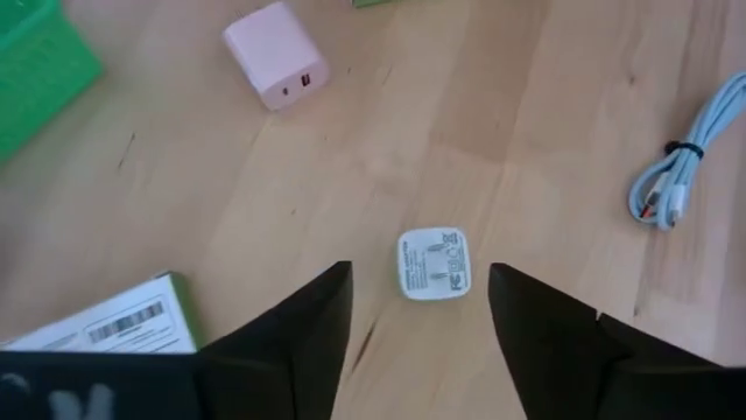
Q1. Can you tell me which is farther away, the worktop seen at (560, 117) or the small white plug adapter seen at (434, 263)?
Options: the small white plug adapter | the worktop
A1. the worktop

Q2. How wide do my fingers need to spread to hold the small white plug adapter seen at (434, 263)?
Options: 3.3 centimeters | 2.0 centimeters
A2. 3.3 centimeters

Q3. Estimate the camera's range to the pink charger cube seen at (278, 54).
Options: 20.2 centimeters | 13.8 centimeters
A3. 20.2 centimeters

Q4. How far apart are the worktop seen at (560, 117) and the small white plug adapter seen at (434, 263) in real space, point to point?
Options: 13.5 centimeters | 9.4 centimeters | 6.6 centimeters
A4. 13.5 centimeters

